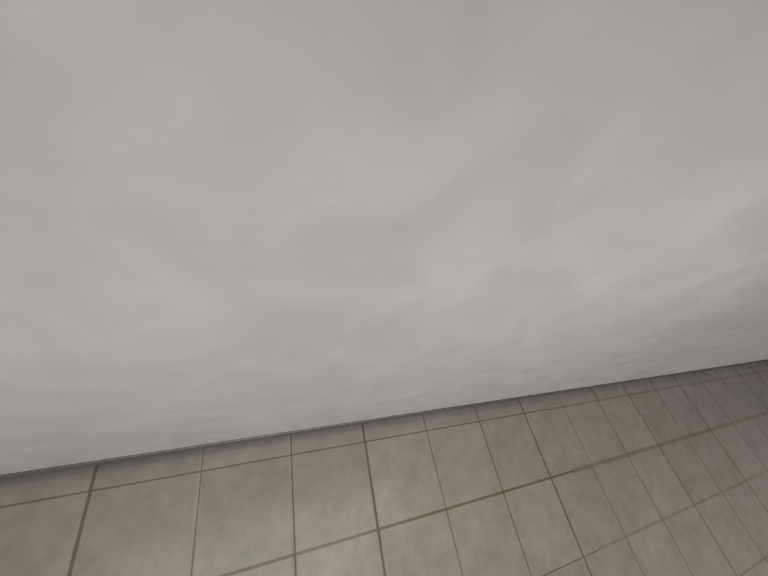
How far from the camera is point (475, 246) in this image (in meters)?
0.787

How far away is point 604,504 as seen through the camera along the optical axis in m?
3.023

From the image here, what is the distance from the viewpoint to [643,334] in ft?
6.498

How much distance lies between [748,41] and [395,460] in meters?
2.851

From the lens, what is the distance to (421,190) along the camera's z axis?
0.594 metres

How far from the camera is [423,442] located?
2.769m

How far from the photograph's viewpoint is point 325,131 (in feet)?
1.510

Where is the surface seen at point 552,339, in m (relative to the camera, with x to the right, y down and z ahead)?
(0.905, 0.277, 1.657)

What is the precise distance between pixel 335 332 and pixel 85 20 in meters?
0.861

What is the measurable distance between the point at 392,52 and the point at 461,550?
3143 mm

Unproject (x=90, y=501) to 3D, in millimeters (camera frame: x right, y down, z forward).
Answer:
(-1798, 1308, 1890)

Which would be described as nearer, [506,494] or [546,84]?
[546,84]

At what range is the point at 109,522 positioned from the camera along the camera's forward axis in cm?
186.8

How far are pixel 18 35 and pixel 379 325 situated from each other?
3.031 ft

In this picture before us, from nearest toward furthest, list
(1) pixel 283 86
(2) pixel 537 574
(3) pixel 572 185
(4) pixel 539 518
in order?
(1) pixel 283 86 < (3) pixel 572 185 < (2) pixel 537 574 < (4) pixel 539 518

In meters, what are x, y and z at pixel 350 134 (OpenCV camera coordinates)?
(-0.051, -0.235, 0.472)

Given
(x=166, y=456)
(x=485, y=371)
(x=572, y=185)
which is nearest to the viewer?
(x=572, y=185)

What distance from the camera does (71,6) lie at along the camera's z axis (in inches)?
12.00

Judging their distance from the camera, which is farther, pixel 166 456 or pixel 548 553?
pixel 548 553

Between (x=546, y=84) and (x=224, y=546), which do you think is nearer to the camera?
(x=546, y=84)

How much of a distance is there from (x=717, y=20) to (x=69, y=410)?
1.996 m

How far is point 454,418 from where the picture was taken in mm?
2999

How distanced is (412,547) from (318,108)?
2.900m
